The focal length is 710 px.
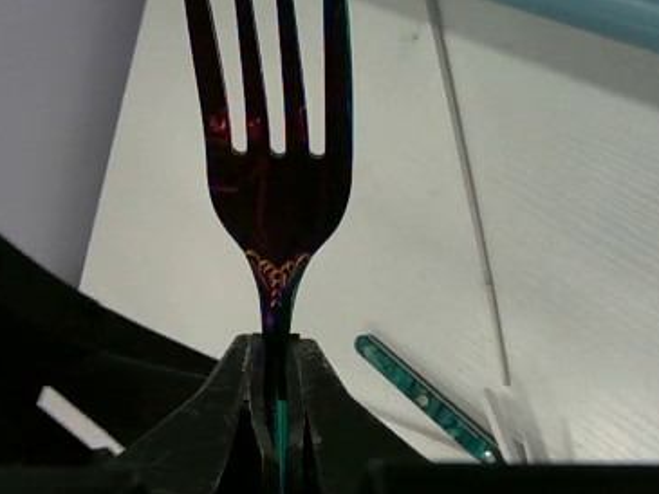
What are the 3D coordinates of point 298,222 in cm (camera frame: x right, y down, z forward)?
(-0.6, -0.5, 13.6)

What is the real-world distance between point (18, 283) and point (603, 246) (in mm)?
247

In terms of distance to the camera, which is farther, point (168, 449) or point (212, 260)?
point (212, 260)

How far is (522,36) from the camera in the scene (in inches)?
13.82

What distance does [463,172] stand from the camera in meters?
0.371

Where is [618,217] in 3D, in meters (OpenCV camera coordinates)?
(0.125, -0.013, 0.319)

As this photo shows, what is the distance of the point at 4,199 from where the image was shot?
2.057ft

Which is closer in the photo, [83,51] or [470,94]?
[470,94]

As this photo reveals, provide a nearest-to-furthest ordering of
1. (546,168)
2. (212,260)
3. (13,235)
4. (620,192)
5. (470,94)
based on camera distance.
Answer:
(620,192)
(546,168)
(470,94)
(212,260)
(13,235)

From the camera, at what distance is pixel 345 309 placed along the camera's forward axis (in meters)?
0.433

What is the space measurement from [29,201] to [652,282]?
21.13 inches

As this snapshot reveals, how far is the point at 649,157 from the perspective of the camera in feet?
1.018

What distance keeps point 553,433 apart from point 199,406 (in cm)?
27.7

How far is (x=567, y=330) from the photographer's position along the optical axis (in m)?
0.336

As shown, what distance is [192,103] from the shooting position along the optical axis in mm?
544

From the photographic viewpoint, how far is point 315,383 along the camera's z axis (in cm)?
11.2

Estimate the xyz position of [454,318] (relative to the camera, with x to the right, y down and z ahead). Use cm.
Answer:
(6.5, 3.8, 37.9)

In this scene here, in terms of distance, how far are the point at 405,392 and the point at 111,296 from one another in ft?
1.132

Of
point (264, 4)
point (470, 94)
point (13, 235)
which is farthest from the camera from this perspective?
point (13, 235)

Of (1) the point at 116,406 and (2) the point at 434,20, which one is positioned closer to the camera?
(1) the point at 116,406

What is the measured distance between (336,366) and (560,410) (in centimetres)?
14.4

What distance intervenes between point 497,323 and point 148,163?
1.129 ft

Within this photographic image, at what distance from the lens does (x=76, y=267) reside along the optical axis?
0.710 meters
